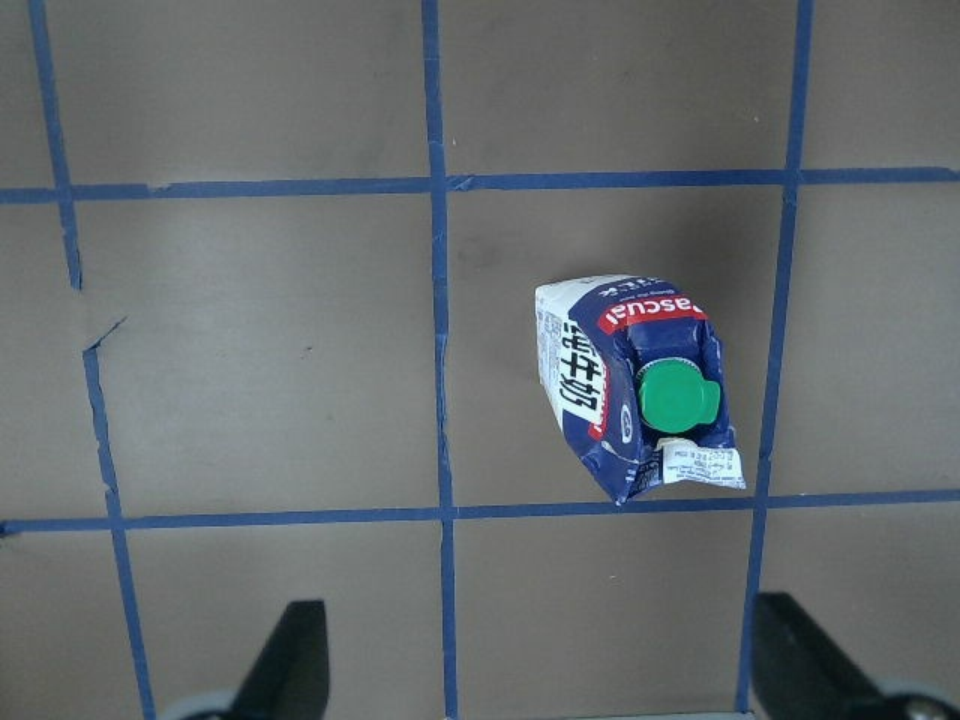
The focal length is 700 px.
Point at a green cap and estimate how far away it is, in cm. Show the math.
Location: (678, 401)
Edge pixels: (639, 396), (719, 396)
Size in the image = 719 - 639 = 80 px
Physical size ≈ 3.4 cm
Depth = focal length * physical size / size in the image = 700 * 3.4 / 80 = 29.8 cm
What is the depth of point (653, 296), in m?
0.328
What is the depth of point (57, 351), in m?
0.481
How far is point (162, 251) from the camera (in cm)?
46.6
